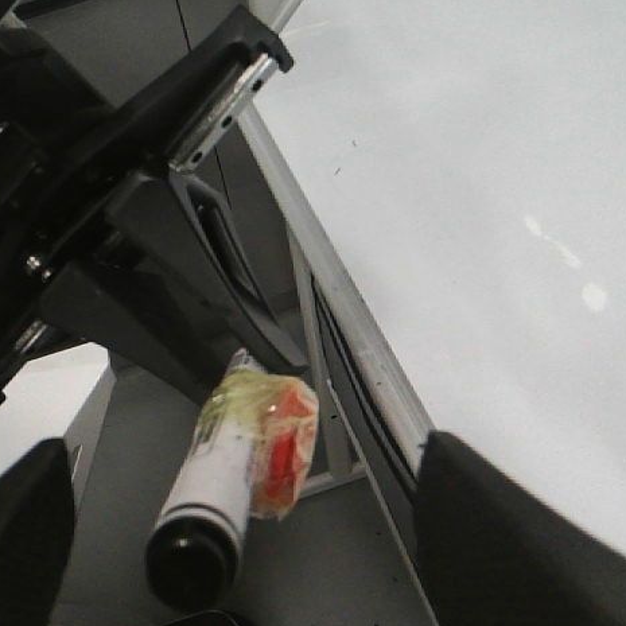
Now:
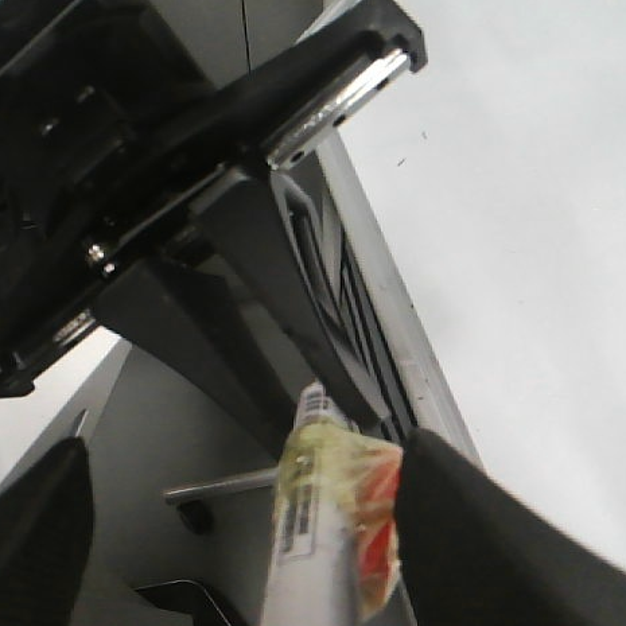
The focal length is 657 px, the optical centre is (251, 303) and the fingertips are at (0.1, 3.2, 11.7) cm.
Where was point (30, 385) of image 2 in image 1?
[1, 395]
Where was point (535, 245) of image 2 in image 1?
[457, 228]
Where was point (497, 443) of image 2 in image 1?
[449, 413]
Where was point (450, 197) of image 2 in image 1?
[382, 196]
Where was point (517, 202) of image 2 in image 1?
[438, 192]
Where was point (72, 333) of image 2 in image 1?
[28, 340]
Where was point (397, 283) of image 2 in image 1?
[347, 280]
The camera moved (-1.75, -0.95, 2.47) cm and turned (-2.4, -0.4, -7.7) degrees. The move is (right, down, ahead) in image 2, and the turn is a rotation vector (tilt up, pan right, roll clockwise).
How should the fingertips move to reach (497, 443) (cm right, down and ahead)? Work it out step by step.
Match in image 1: (449, 413)
Lens distortion: small
With the camera's turn undone = (449, 413) rotated by (2.4, 0.4, 7.7) degrees = (438, 411)
Parallax in x = 438 - 497 = -59 px
Pixels from centre = 438 - 251 = 187 px
Depth = (focal length · move right - pixels from centre · move ahead) / parallax = (657 · (-1.75) - 187 · 2.47) / (-59) = (-1149.75 - 461.89) / (-59) = -1611.64 / (-59) = 27.3 cm
Right of the camera = (x - centre x) · depth / focal length = (497 - 251) · 27.3 / 657 = 10.2 cm
Down from the camera = (y - centre y) · depth / focal length = (443 - 303) · 27.3 / 657 = 5.8 cm
Offset = (right, down, depth) - fingertips = (10.2, 5.8, 27.3) - (0.1, 3.2, 11.7) = (10.1, 2.6, 15.6) cm
Is that point where the fingertips would close? no
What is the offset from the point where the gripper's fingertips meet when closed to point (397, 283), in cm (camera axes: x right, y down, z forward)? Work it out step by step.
Match in image 1: (347, 280)
Lens distortion: small
With the camera's turn undone = (347, 280) rotated by (2.4, 0.4, 7.7) degrees = (356, 266)
Parallax in x = 356 - 397 = -41 px
Pixels from centre = 356 - 251 = 105 px
Depth = (focal length · move right - pixels from centre · move ahead) / parallax = (657 · (-1.75) - 105 · 2.47) / (-41) = (-1149.75 - 259.35) / (-41) = -1409.1 / (-41) = 34.4 cm
Right of the camera = (x - centre x) · depth / focal length = (397 - 251) · 34.4 / 657 = 7.6 cm
Down from the camera = (y - centre y) · depth / focal length = (283 - 303) · 34.4 / 657 = -1.0 cm
Offset = (right, down, depth) - fingertips = (7.6, -1.0, 34.4) - (0.1, 3.2, 11.7) = (7.5, -4.2, 22.7) cm
Is that point where the fingertips would close? no
